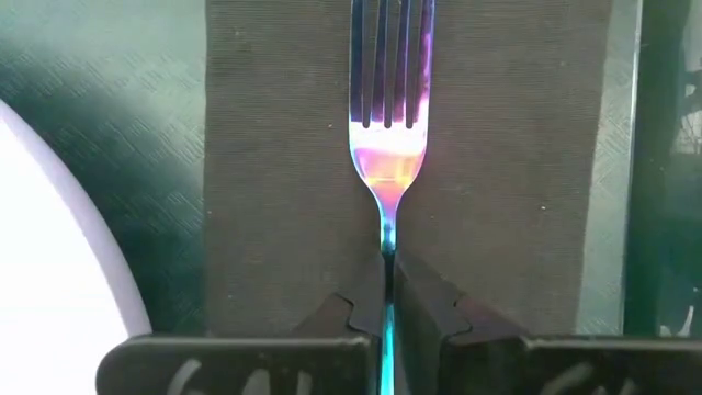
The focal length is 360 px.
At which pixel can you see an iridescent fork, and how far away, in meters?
[389,155], 0.109 meters

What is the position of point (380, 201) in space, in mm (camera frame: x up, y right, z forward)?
(0, 9, 109)

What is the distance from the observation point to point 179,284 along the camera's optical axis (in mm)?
125

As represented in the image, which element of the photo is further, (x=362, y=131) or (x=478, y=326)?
(x=362, y=131)

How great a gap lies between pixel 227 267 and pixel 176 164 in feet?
0.127

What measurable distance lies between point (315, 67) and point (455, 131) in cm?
5.0

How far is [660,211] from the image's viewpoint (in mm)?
111

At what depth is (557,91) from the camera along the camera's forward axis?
0.113 metres

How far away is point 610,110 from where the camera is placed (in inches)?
4.42

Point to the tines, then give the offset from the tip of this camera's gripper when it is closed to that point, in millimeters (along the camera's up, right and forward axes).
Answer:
(400,68), offset (59, 4, 0)

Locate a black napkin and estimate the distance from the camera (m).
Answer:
(286, 165), 0.118 m

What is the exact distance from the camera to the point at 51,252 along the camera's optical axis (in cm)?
8.7

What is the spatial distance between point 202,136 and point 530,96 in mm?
107

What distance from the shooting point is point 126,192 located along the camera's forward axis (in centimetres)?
12.2

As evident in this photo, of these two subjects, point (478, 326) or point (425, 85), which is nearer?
point (478, 326)

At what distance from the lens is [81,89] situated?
118 mm

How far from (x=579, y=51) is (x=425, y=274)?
0.089 metres

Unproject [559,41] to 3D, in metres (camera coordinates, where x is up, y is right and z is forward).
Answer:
(0.050, 0.065, 0.111)

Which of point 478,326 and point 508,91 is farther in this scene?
point 508,91

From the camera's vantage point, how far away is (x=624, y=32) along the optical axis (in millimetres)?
110
